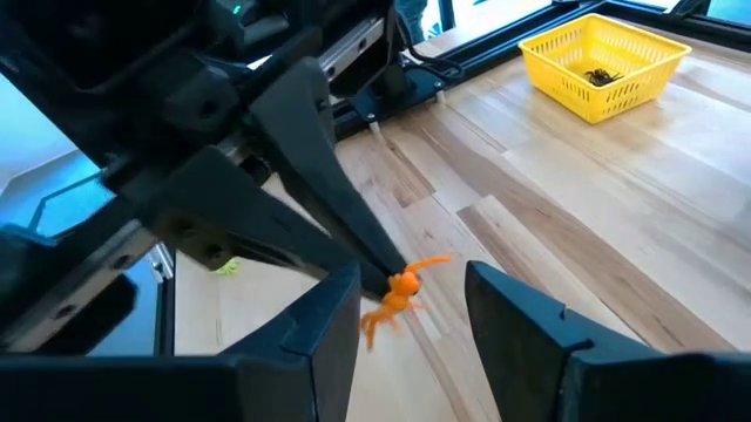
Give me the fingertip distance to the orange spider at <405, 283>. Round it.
approximately 0.01 meters
